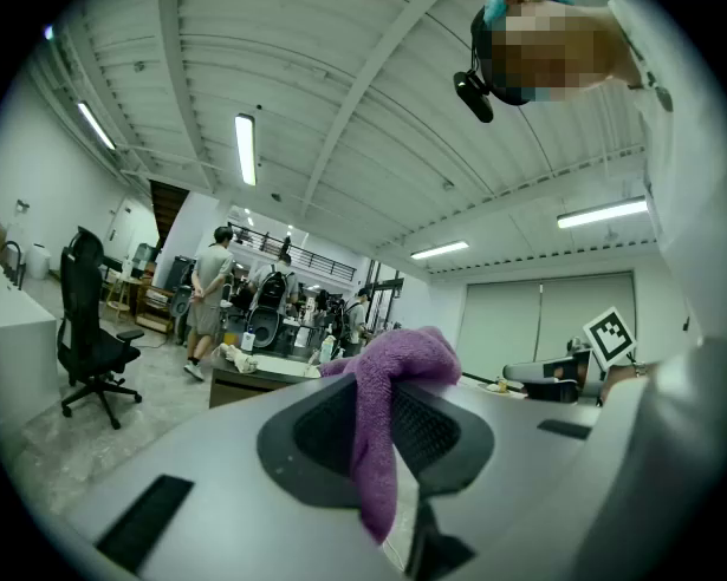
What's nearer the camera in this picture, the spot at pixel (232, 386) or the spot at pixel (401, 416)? spot at pixel (401, 416)
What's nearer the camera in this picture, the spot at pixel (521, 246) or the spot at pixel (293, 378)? spot at pixel (293, 378)
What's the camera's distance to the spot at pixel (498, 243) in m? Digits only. 2.67
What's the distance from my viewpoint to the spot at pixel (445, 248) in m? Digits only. 2.73
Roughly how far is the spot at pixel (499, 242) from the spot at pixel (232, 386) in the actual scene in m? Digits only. 3.82
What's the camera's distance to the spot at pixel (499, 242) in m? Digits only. 2.63
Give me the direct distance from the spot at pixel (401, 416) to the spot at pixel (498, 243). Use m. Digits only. 3.62
